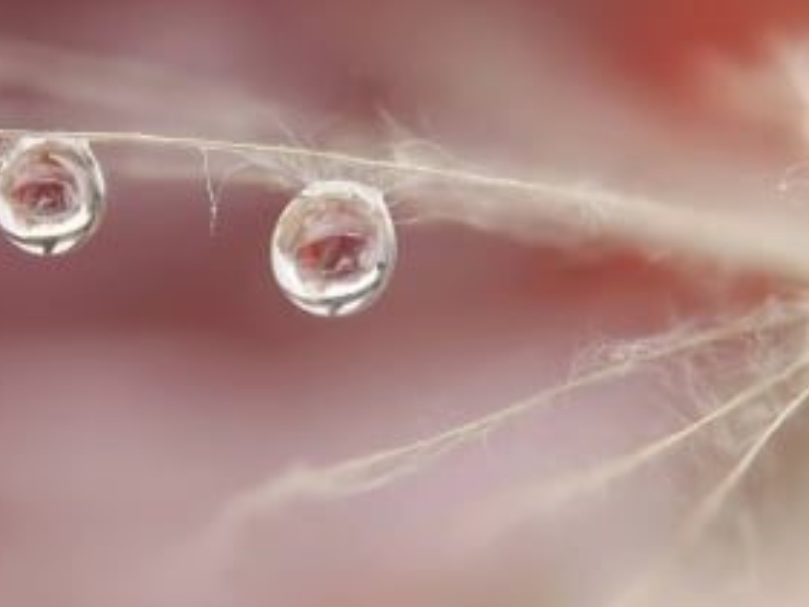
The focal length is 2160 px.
From the camera, how far is the transparent sphere located at (335, 248)?
~3.7 centimeters

The thin strand located at (473, 432) is how far from the camera?
~4.0 centimeters

Give the 3D distance separating the thin strand located at (473, 432) and the transparent sphere located at (335, 248).
~0.5 centimeters

I'd like the distance from the camera to the point at (542, 211).
~3.9 centimeters

Could you estimate how far the point at (528, 527) is from the camera?
~4.0 centimeters

